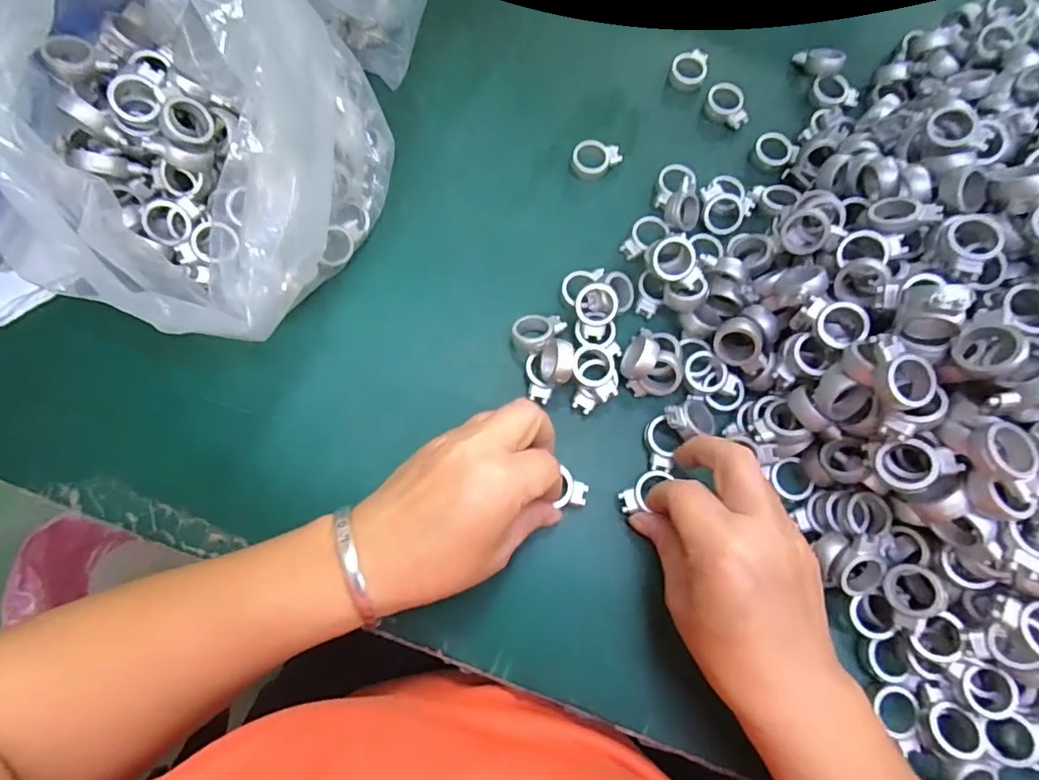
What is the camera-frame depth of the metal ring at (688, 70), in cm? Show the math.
Opposite edges: (688, 51), (688, 91)
Actual size parallel to the image plane: about 3.0 cm
Apparent size = 91 - 51 = 40 px
Focal length: about 540 px
Distance = focal length * actual size / apparent size = 540 * 3.0 / 40 = 40.5 cm
